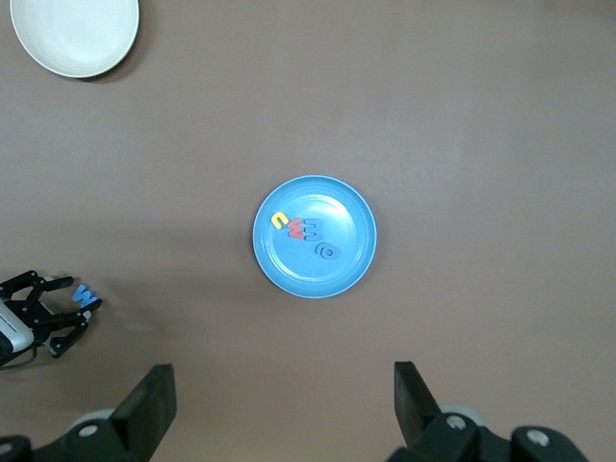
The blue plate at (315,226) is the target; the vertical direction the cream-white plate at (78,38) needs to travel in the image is down.
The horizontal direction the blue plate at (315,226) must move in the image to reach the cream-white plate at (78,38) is left.
